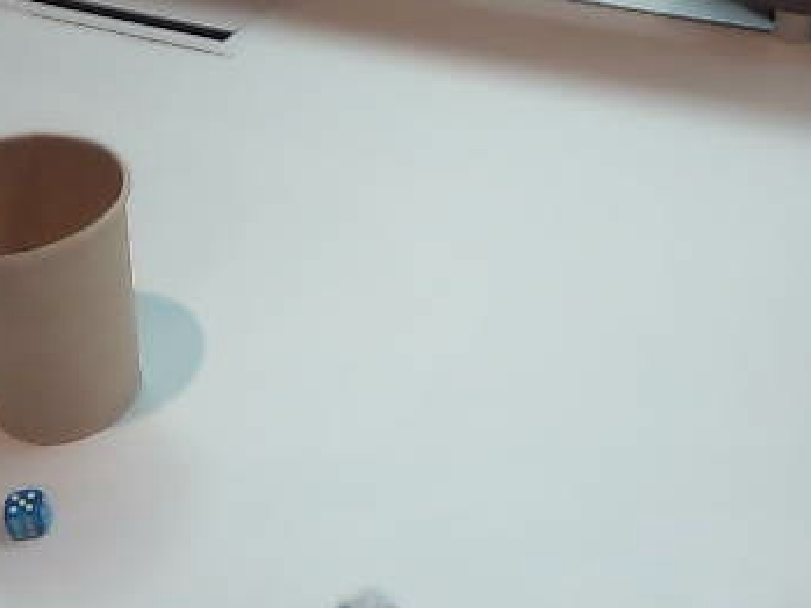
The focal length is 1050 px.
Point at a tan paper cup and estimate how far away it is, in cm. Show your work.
Position in the image: (10, 221)
Opposite edges: (5, 136), (24, 440)
Apparent size = √((24 - 5)² + (440 - 136)²) = 305 px
Actual size ≈ 10.7 cm
Depth = focal length · actual size / apparent size = 1050 · 10.7 / 305 = 36.8 cm
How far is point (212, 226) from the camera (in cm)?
48.7
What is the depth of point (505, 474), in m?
0.371
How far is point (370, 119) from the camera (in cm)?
56.5
